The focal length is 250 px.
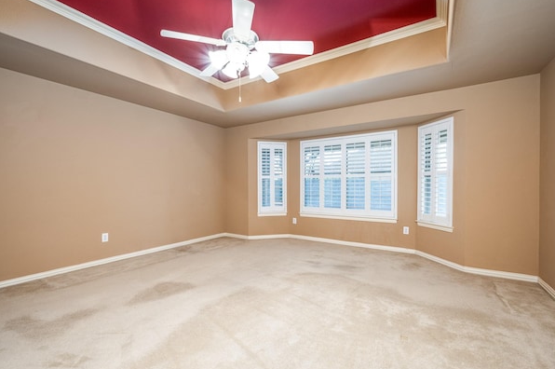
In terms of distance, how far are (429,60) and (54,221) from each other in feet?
16.3

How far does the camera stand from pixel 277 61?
11.7ft

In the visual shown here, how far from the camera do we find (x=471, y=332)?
196 cm

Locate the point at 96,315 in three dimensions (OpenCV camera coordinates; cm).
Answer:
(-163, 118, 226)

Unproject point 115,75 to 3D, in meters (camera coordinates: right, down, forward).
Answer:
(-1.95, -1.31, 3.04)

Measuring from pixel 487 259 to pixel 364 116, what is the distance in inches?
103

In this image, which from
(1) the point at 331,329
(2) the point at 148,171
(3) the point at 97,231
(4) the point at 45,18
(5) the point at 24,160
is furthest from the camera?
(2) the point at 148,171

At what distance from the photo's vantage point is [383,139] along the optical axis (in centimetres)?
450

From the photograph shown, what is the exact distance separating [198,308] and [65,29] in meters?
3.07

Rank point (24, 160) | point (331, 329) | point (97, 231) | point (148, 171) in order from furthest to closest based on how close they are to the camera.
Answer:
point (148, 171) > point (97, 231) > point (24, 160) > point (331, 329)

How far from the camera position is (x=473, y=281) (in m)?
2.99

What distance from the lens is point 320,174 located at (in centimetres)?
519

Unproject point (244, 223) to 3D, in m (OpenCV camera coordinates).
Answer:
(-0.72, 0.84, 5.44)

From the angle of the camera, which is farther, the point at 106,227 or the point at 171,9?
the point at 106,227

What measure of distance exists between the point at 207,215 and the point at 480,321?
182 inches

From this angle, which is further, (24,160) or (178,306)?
(24,160)

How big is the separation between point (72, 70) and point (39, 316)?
2584mm

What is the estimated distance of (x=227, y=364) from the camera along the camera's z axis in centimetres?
162

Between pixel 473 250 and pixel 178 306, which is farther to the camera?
pixel 473 250

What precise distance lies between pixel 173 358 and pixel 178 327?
39 centimetres

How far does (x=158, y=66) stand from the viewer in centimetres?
340

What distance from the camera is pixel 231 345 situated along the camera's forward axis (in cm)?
182

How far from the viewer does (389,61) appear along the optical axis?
2940mm
